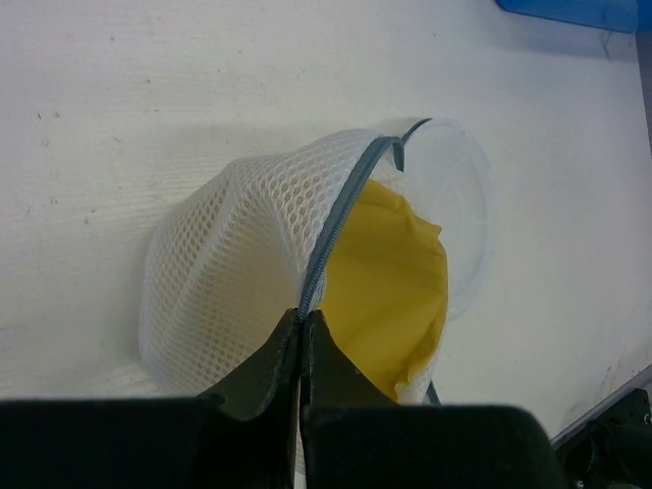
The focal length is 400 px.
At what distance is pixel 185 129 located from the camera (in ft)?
0.800

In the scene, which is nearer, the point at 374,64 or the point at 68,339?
the point at 68,339

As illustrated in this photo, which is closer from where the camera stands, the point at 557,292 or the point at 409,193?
the point at 409,193

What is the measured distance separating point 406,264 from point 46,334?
19.4cm

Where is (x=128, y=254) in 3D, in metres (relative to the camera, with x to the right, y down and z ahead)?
(-0.116, 0.004, 0.224)

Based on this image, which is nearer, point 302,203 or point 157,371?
point 302,203

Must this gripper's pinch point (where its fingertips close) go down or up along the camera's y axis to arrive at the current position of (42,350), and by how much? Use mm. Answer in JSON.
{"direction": "down", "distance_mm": 29}

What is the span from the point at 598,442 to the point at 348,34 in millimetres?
500

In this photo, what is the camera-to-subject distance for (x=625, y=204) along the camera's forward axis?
532 mm

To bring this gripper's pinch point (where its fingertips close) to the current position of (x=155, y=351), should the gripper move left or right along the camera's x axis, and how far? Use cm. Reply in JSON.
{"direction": "left", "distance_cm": 7.9}

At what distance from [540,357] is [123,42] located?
0.456m

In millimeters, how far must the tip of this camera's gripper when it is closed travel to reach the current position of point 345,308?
80

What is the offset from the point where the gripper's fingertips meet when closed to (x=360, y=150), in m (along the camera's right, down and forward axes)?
(0.019, -0.064, 0.012)

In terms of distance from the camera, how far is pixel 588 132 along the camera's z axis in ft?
1.607

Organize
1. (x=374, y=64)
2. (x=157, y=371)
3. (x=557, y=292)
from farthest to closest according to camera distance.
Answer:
1. (x=557, y=292)
2. (x=374, y=64)
3. (x=157, y=371)

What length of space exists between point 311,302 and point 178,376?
0.099 m

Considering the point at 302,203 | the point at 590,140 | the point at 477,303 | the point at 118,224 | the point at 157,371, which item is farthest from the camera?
the point at 590,140

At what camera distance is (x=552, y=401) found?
42.6cm

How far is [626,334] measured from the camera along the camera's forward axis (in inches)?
20.37

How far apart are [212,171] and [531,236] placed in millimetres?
334

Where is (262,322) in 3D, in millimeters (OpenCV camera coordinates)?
(-29, 31, 164)

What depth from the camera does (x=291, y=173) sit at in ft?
0.504

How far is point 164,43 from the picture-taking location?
0.240 metres

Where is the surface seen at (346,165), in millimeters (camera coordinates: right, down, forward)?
(6, -32, 155)

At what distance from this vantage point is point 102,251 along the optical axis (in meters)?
0.218

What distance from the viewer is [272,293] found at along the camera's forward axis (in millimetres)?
158

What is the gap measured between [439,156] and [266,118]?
0.163 meters
